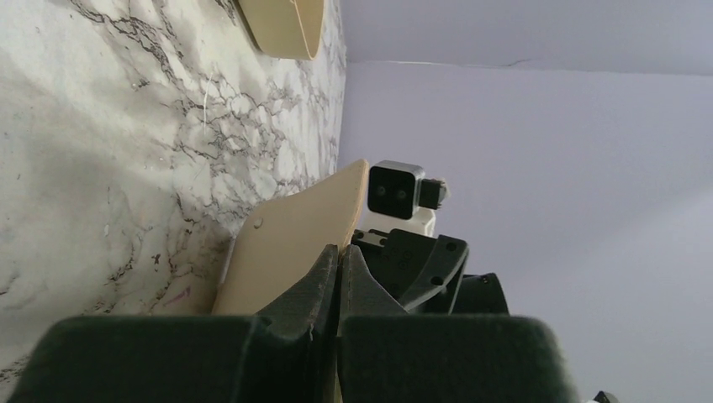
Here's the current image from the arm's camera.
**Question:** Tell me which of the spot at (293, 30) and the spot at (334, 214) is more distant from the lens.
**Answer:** The spot at (293, 30).

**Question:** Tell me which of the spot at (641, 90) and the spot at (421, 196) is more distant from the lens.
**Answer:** The spot at (641, 90).

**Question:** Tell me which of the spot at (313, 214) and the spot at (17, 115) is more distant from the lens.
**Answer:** The spot at (313, 214).

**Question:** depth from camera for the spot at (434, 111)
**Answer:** Roughly 85.0 centimeters.

